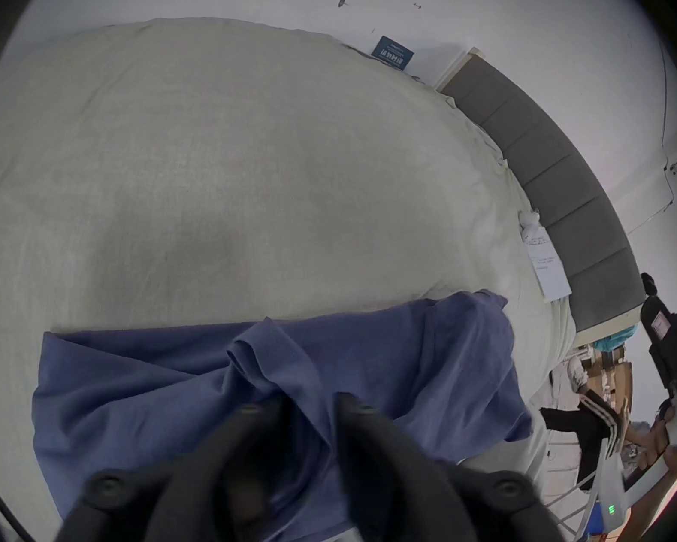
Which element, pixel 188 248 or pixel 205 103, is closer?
pixel 188 248

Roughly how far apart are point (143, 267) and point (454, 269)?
1.067 ft

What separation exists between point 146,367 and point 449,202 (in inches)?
16.44

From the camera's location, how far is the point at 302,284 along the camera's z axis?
17.9 centimetres

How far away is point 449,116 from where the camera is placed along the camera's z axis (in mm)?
645

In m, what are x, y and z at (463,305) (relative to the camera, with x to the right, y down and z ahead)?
(0.107, 0.028, 0.189)

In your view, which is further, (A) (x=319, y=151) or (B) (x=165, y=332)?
(A) (x=319, y=151)

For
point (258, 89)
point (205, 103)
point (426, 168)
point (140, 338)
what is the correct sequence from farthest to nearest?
point (426, 168) → point (258, 89) → point (205, 103) → point (140, 338)

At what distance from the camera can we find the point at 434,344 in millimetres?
181

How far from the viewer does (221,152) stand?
189 mm

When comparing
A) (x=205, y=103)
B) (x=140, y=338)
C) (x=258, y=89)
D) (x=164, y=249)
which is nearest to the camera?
(x=140, y=338)

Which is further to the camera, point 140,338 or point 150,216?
point 150,216

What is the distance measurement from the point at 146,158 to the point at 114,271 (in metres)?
0.106

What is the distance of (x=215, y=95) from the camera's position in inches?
8.57

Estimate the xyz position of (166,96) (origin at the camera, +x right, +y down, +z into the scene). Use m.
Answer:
(-0.187, -0.207, 0.184)

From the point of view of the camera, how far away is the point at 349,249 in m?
0.216

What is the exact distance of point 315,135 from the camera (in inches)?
10.28

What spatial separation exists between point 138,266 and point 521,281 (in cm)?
59.5

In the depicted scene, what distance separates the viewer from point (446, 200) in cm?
35.7

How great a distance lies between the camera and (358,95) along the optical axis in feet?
1.257

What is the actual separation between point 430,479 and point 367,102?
49.8 cm

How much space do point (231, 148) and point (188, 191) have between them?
66 mm

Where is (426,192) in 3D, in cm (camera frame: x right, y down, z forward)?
(12.8, -11.4, 33.1)
